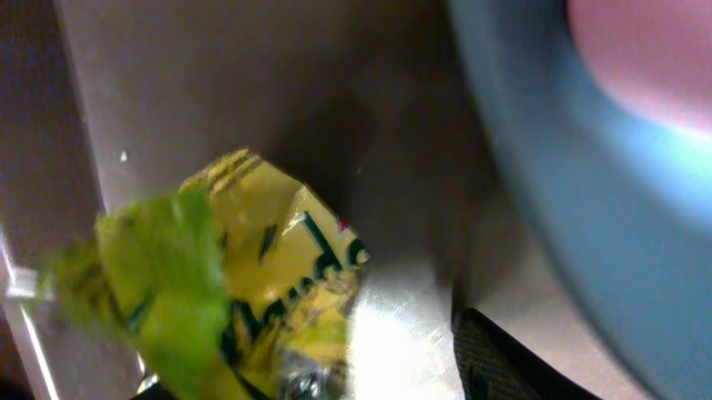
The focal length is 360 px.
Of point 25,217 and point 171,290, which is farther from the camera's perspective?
point 25,217

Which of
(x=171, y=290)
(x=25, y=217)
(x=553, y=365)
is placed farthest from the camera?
(x=553, y=365)

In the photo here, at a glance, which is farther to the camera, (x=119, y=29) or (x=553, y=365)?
(x=553, y=365)

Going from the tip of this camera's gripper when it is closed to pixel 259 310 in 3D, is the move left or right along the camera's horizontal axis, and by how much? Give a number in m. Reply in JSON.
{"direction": "left", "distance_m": 0.017}

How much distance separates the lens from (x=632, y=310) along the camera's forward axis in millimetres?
95

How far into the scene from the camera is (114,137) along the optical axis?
7.9 cm

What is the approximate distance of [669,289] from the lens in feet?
0.307

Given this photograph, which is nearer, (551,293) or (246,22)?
(246,22)

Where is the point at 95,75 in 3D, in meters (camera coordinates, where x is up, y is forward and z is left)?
(0.026, 0.074, 0.055)

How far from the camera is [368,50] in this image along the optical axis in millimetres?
75

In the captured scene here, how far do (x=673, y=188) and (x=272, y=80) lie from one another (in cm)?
9.4

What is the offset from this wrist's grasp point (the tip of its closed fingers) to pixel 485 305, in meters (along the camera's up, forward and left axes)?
(0.006, 0.001, -0.035)

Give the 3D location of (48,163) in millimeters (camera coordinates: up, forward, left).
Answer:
(8, 80, 69)

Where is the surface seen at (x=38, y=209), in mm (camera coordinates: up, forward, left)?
(-2, 81, 73)

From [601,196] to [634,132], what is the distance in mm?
15

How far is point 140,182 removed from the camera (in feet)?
0.270

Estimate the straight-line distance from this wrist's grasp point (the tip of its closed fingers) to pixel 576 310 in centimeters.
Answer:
6.0

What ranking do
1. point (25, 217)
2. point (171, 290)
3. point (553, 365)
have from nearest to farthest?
1. point (171, 290)
2. point (25, 217)
3. point (553, 365)

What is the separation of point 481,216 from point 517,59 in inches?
1.40

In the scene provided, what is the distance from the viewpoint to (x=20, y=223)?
0.082 meters

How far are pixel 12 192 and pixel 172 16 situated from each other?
0.177ft

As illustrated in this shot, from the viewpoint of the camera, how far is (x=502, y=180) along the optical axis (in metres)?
0.083

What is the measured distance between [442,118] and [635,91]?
3.8cm

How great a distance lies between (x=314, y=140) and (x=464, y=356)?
2.33 inches

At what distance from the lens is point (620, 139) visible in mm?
78

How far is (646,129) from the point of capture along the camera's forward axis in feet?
0.252
